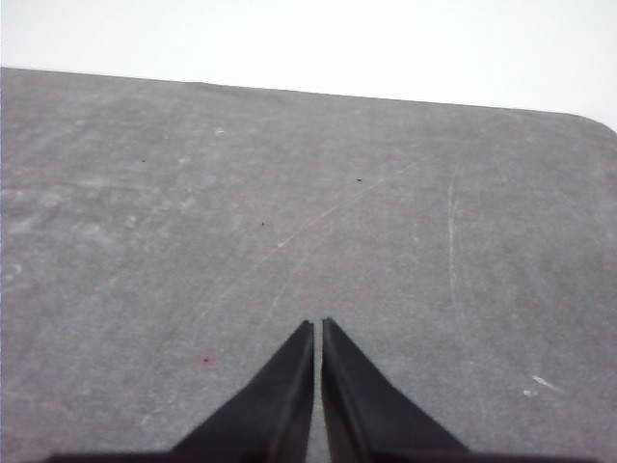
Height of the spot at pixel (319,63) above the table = 49 mm
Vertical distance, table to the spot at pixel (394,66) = 54 mm
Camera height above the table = 206 mm
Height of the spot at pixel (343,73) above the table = 38 mm
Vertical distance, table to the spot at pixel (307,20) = 105 mm
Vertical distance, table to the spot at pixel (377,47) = 78 mm
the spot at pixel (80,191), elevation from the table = 0 mm
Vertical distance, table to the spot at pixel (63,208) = 0 mm
